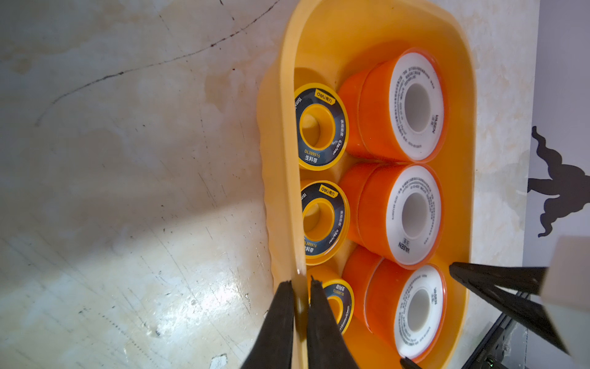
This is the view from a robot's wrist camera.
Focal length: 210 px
[request] Reading the picture upward from its lower edge, which comes last, the yellow tape spool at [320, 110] or the orange-rimmed sealing tape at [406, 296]?
[reply] The yellow tape spool.
[request] Would the orange-rimmed sealing tape have to move leftward in the picture to reach its centre?
[reply] Yes.
[request] Turn the image upside down: which of the yellow tape spool or the orange-rimmed sealing tape would now appear lower?
[reply] The yellow tape spool.
